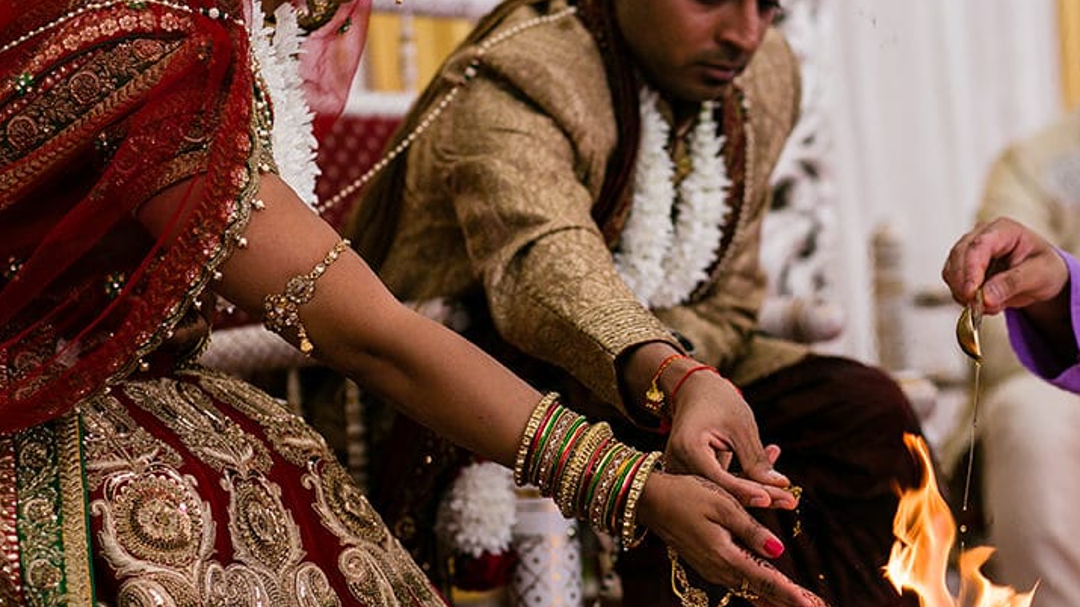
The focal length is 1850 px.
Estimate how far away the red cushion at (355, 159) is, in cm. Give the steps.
Edges: (398, 116), (335, 227)
Real size ≈ 21.3 cm
Size in pixels = √((398 − 335)² + (227 − 116)²) = 128 px
Depth = focal length × real size ÷ size in pixels = 1850 × 21.3 ÷ 128 = 307.9 cm
